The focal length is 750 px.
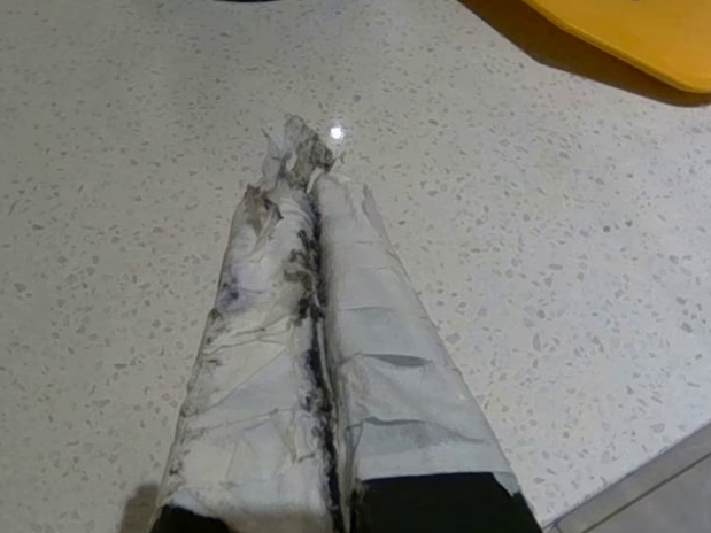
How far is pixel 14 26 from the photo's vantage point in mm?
423

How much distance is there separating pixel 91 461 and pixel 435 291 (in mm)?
160

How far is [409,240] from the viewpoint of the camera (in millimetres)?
350

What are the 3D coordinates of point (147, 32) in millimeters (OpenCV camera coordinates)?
(-123, -138, 424)

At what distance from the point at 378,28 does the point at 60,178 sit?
0.656 feet

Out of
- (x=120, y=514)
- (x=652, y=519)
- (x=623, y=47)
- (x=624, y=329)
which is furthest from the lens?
(x=652, y=519)

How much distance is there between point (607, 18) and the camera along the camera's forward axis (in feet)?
1.35

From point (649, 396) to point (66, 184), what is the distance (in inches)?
10.84

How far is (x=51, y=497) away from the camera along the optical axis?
10.72 inches

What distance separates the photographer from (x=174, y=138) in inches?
14.86

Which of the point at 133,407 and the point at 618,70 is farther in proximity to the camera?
the point at 618,70

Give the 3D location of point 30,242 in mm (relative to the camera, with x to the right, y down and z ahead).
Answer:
(-154, -11, 337)

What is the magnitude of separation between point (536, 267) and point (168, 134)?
0.624ft

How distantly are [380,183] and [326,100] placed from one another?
0.06 m

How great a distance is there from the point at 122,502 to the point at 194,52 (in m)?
0.25

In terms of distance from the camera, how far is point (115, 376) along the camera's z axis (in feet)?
0.99

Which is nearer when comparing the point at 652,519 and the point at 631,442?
the point at 631,442

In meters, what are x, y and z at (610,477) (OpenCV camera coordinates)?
(0.090, 0.076, 0.295)

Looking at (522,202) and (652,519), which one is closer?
(522,202)

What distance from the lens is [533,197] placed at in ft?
1.21

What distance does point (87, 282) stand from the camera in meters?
0.33

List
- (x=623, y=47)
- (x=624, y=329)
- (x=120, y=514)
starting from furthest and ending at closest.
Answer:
1. (x=623, y=47)
2. (x=624, y=329)
3. (x=120, y=514)

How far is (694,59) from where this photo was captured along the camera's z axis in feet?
1.42
